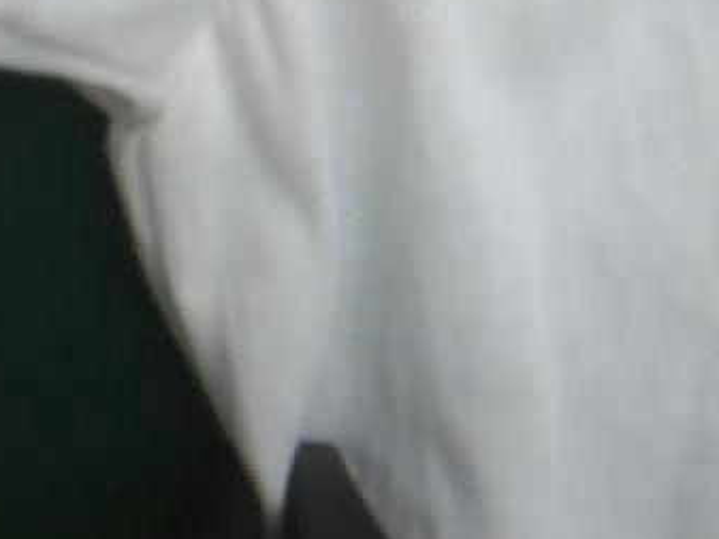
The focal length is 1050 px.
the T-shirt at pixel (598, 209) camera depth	111 millimeters.
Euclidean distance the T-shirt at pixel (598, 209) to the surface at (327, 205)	28 millimeters.
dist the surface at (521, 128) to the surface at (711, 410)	41 millimeters.
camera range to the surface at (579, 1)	102 millimeters.
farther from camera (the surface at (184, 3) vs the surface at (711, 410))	The surface at (711, 410).
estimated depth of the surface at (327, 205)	104 millimeters.
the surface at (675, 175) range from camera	111 millimeters.
